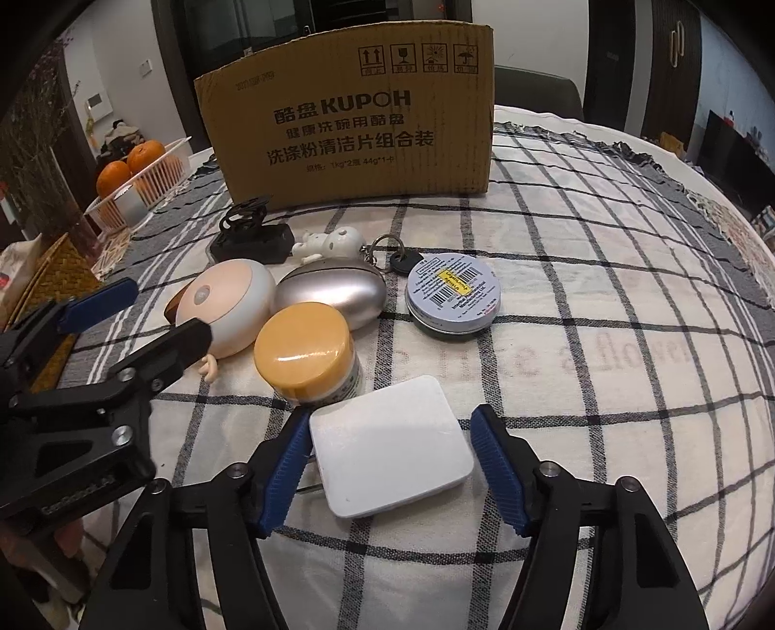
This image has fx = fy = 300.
**Question:** In photo terms, if a rope tied to the plaid cloth located at 625,353 is pulled rightwards, does the plaid cloth located at 625,353 move away from the centre or toward the centre?
**Answer:** away from the centre

**Question:** Which way, right or left, should you tell someone standing behind the camera and facing the same way to turn so the plaid cloth located at 625,353 is straight ahead?
**Answer:** right

